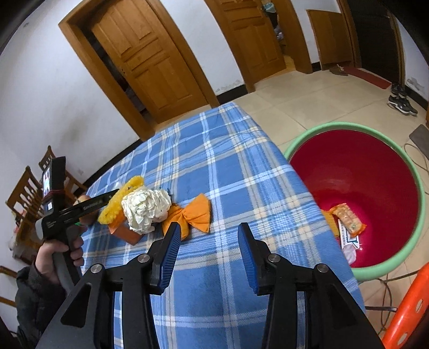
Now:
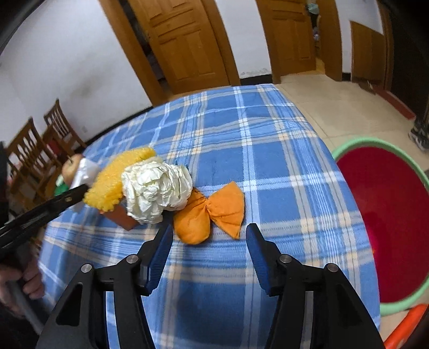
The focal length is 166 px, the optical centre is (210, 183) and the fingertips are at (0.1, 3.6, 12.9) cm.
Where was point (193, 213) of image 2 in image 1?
[174, 220]
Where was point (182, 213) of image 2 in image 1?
[166, 222]
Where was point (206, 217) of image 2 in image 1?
[183, 221]
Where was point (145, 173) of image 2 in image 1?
[136, 198]
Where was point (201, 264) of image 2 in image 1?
[185, 256]
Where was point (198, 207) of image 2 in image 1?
[177, 216]
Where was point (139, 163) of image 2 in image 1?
[131, 192]
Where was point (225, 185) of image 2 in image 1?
[196, 197]
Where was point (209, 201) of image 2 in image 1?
[184, 210]
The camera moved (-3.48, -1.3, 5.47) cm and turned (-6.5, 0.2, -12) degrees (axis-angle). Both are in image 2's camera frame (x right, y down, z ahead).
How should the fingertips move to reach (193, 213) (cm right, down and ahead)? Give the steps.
Same point in image 1: (174, 220)
Lens distortion: too large to triangulate
Estimated depth ≈ 13.2 cm
Right of the camera = (x − centre x) × depth ÷ focal length = (193 − 210) × 13.2 ÷ 166 = -1.4 cm
Down from the camera = (y − centre y) × depth ÷ focal length = (213 − 183) × 13.2 ÷ 166 = 2.4 cm
Offset = (right, down, depth) − fingertips = (-1.4, 2.4, 13.2) − (0.1, 3.6, 12.9) = (-1.5, -1.2, 0.3) cm
Between the fingers? maybe
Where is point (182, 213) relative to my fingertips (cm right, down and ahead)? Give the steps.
Same point in image 1: (166, 222)
Lens distortion: too large to triangulate
Estimated depth ≈ 13.4 cm
Right of the camera = (x − centre x) × depth ÷ focal length = (182 − 210) × 13.4 ÷ 166 = -2.3 cm
Down from the camera = (y − centre y) × depth ÷ focal length = (213 − 183) × 13.4 ÷ 166 = 2.4 cm
Offset = (right, down, depth) − fingertips = (-2.3, 2.4, 13.4) − (0.1, 3.6, 12.9) = (-2.4, -1.2, 0.5) cm
Between the fingers? maybe
